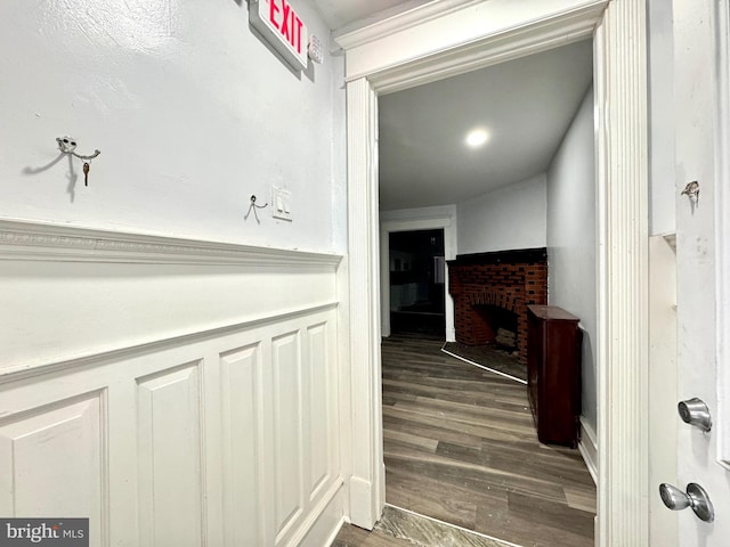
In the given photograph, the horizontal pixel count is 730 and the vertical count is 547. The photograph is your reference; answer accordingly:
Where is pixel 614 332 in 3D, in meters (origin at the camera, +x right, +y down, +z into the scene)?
(0.86, 0.20, 0.95)

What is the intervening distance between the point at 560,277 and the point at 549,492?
5.87 feet

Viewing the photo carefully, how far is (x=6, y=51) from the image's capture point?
45cm

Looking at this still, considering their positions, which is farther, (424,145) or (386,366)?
(386,366)

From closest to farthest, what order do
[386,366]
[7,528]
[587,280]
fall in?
1. [7,528]
2. [587,280]
3. [386,366]

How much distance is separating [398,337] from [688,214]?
4.51 m

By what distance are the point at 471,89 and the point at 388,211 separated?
3043 mm

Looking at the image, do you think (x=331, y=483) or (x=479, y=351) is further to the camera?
(x=479, y=351)

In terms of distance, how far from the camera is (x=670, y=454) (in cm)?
90

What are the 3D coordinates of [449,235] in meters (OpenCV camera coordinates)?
(1.36, -0.61, 4.40)

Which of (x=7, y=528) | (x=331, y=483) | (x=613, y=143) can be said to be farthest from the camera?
(x=331, y=483)

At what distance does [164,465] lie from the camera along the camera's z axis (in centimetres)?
65

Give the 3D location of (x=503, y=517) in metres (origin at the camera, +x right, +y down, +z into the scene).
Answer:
(0.67, 1.18, 1.33)

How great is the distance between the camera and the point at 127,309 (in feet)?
1.93

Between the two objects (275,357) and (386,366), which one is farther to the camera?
(386,366)

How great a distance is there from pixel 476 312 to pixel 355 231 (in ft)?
11.3

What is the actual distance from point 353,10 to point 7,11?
1.23m

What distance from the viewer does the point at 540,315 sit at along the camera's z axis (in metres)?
2.03

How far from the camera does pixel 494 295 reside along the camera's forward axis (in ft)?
12.3

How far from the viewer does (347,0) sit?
1.20 m

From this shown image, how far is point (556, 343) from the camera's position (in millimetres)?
1839

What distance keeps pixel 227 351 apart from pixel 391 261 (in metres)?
5.77

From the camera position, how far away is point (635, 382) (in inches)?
36.5
